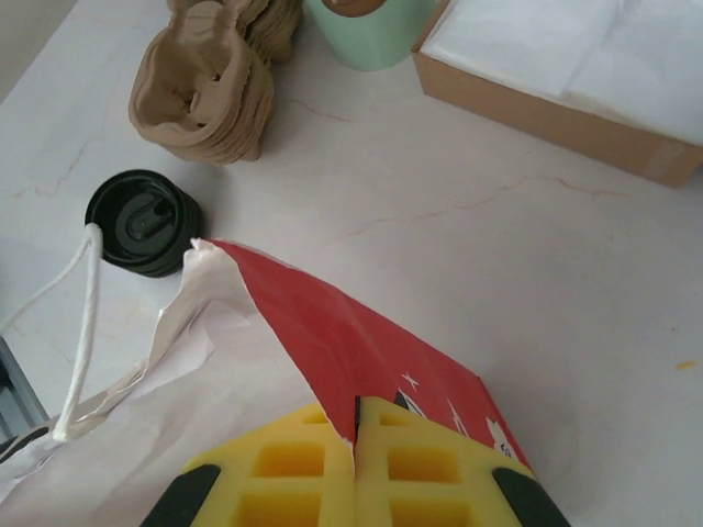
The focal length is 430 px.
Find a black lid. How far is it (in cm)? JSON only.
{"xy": [147, 219], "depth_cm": 39.2}
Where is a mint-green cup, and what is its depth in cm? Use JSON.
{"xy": [369, 43], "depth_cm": 36.4}
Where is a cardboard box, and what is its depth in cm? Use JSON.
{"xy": [665, 159], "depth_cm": 27.0}
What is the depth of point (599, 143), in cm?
29.4
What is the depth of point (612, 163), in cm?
30.6
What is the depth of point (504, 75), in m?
0.302
